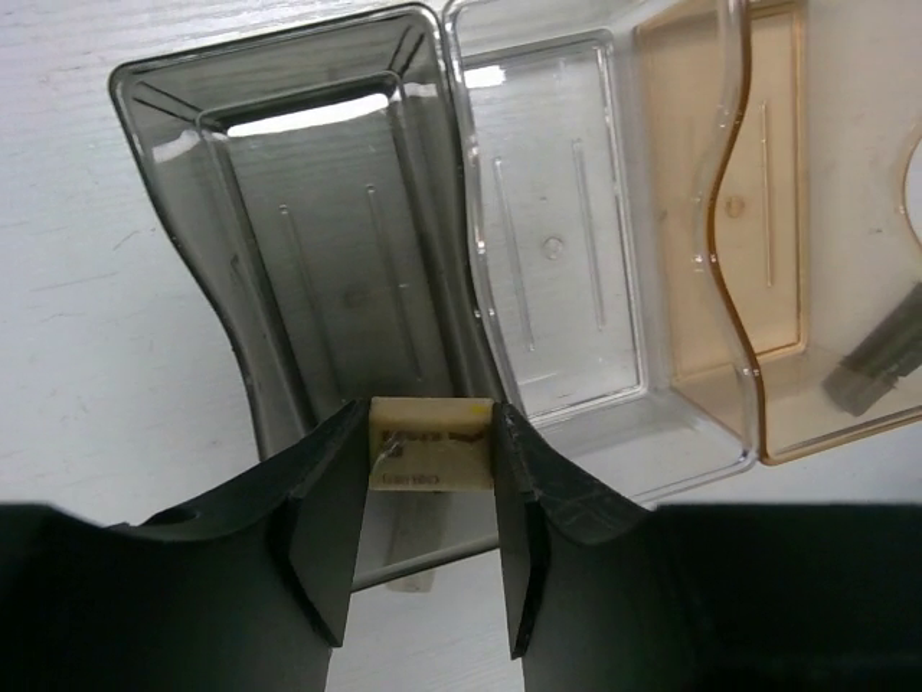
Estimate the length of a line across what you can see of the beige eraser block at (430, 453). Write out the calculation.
Real size ~ 2.4 cm
Opposite edges: (430, 398), (430, 490)
Apparent size = 490 - 398 = 92 px
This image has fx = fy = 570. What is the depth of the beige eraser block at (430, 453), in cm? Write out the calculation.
Depth = focal length * real size / apparent size = 570 * 2.4 / 92 = 14.9 cm
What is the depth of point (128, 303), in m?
0.205
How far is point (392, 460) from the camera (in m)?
0.144
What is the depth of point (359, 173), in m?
0.207
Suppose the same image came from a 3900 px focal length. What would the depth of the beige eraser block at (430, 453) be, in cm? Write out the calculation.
Depth = focal length * real size / apparent size = 3900 * 2.4 / 92 = 101.7 cm
